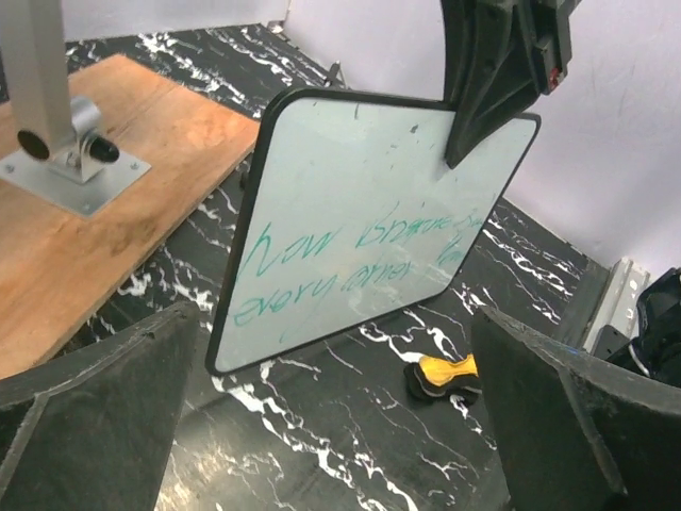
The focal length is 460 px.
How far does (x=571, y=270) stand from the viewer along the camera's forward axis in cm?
64.5

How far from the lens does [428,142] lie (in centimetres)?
31.6

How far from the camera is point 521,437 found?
0.358ft

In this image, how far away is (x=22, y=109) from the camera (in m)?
0.347

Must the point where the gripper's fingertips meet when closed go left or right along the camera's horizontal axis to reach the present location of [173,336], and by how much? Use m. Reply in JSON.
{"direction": "left", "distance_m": 0.044}

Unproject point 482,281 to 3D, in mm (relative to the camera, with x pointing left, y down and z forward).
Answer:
(-173, 32, 559)

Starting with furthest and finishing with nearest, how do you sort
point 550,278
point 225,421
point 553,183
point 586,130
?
point 553,183
point 586,130
point 550,278
point 225,421

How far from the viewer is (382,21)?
0.786m

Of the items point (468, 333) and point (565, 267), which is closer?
point (468, 333)

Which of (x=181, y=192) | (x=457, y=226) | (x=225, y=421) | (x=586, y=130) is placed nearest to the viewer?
(x=225, y=421)

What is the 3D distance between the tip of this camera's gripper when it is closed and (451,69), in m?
0.231

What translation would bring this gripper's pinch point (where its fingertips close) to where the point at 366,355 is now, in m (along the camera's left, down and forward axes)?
(-0.027, 0.073, 0.275)

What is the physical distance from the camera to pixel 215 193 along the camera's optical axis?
0.503 m

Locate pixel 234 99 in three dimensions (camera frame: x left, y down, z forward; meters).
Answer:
(0.148, -0.218, 0.644)

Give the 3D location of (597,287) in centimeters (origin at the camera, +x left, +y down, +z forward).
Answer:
(-36.1, 4.6, 64.1)

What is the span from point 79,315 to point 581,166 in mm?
687

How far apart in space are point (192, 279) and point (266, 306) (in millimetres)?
127

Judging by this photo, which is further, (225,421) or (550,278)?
(550,278)

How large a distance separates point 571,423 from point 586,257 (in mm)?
686

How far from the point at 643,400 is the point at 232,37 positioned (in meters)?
0.837

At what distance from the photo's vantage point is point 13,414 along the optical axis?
66 mm

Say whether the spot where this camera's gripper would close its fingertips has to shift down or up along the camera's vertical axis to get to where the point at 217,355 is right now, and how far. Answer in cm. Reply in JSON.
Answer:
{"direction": "down", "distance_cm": 5.0}

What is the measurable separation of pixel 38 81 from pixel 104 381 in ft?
1.077

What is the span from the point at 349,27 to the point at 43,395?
871 millimetres

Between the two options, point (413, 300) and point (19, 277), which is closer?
point (19, 277)

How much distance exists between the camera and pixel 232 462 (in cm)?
32.1

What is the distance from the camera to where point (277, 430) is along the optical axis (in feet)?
1.141
